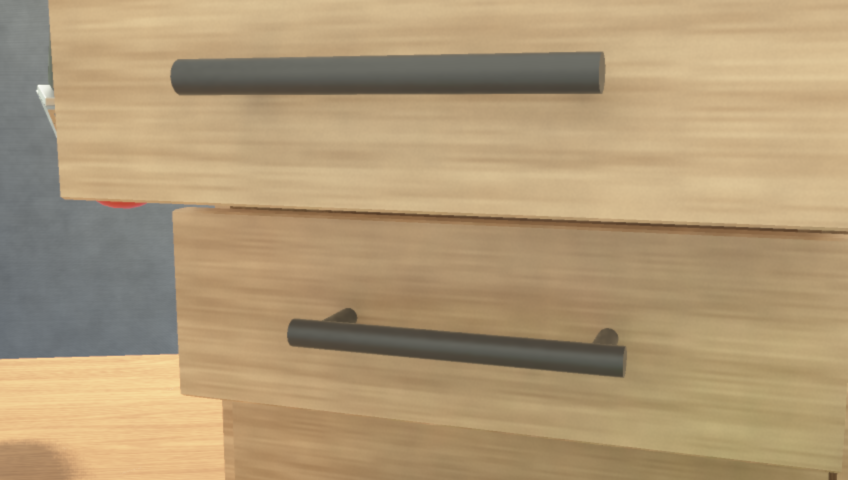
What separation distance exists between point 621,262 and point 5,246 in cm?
195.4

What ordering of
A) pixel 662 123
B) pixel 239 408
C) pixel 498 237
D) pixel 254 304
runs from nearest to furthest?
1. pixel 662 123
2. pixel 498 237
3. pixel 254 304
4. pixel 239 408

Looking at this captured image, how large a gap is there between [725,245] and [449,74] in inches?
5.46

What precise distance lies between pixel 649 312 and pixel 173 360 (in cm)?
60.3

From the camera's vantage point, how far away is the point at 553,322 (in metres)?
0.355

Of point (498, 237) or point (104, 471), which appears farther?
point (104, 471)

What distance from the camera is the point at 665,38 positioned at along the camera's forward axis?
0.261m

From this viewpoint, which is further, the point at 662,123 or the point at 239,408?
the point at 239,408

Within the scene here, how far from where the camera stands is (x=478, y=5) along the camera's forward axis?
27.7cm

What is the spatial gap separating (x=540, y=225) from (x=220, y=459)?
1.164 ft

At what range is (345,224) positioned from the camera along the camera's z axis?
0.378 m

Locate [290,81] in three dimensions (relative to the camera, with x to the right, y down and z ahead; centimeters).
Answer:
(-3.8, -4.5, 26.3)

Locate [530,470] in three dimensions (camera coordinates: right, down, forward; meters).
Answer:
(0.048, 0.103, 0.414)

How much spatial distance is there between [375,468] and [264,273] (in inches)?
4.47

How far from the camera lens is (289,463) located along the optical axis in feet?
1.492

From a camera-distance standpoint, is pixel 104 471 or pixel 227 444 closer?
pixel 227 444

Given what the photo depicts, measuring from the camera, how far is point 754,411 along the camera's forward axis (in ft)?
1.100

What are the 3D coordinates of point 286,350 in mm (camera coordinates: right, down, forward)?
(-59, 47, 396)

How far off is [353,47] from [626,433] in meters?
0.177

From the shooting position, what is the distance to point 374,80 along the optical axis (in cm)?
25.4

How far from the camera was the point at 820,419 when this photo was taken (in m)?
0.328

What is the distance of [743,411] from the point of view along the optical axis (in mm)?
337

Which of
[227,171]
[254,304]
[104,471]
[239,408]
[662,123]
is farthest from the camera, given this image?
[104,471]
